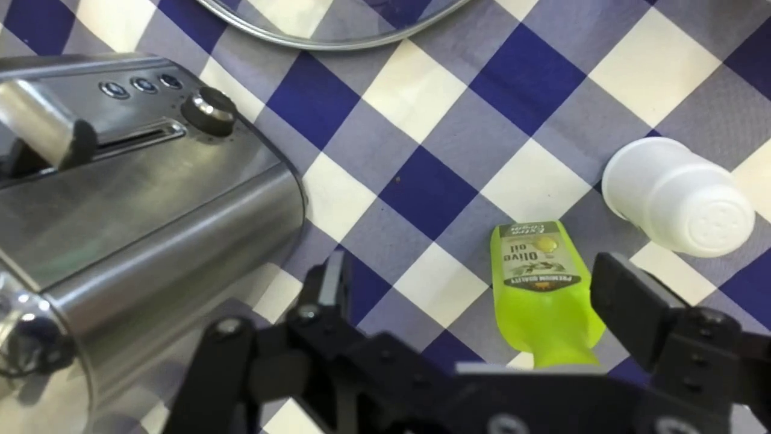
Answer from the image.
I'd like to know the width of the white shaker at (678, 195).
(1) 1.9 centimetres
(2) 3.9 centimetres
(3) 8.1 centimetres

2

